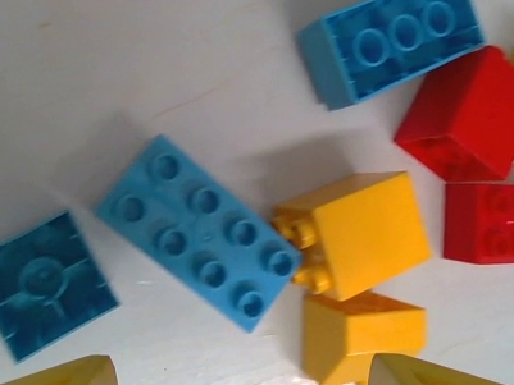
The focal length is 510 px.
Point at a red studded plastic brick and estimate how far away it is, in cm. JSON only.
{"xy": [496, 223], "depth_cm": 19.7}
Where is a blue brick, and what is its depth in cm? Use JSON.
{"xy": [382, 41], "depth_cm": 17.5}
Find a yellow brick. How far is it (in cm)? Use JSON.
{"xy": [356, 229], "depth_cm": 16.1}
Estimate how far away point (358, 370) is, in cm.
17.0
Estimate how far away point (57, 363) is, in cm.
16.1
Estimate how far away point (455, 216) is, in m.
0.204
